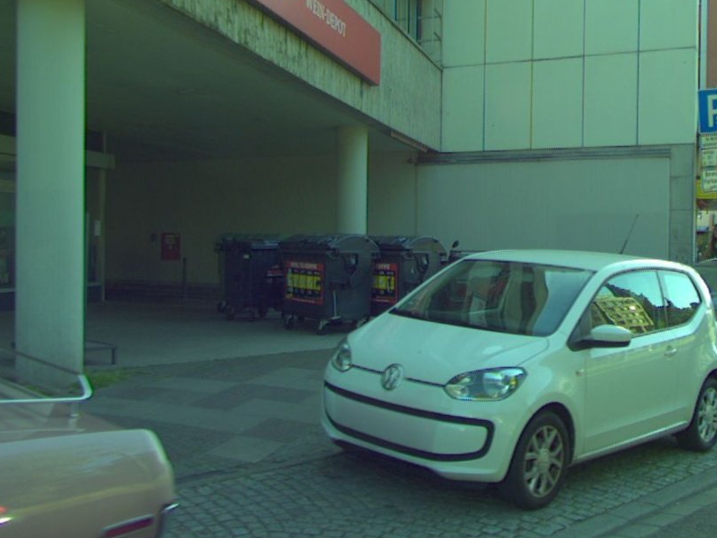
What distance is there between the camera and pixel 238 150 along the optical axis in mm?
22024

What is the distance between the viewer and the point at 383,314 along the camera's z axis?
6.11 meters

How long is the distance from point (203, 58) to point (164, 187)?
13764mm

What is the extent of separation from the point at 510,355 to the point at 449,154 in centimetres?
1654

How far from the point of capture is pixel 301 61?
1200 cm

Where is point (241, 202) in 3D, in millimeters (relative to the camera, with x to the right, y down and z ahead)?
(-3181, -1734, 23360)

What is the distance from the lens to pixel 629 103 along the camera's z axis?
1970 centimetres

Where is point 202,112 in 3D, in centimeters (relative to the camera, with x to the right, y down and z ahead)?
(-282, -271, 1549)

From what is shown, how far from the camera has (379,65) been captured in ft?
50.3

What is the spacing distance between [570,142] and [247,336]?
36.6 ft

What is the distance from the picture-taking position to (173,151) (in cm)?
2239

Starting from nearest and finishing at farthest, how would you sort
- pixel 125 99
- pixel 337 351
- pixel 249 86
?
pixel 337 351 → pixel 249 86 → pixel 125 99

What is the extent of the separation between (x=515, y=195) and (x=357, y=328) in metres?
15.1

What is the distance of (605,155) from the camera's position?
1975 cm

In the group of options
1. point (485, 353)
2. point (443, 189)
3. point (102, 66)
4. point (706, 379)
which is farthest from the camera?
point (443, 189)

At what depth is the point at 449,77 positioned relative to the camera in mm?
21316

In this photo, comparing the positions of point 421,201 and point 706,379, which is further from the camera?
point 421,201

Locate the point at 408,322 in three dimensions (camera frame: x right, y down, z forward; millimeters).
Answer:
(325, 345, 5864)

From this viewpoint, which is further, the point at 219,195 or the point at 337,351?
the point at 219,195

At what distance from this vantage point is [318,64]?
12667mm

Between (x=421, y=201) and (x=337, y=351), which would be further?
(x=421, y=201)

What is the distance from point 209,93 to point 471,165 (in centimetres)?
889

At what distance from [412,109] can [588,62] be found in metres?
4.52
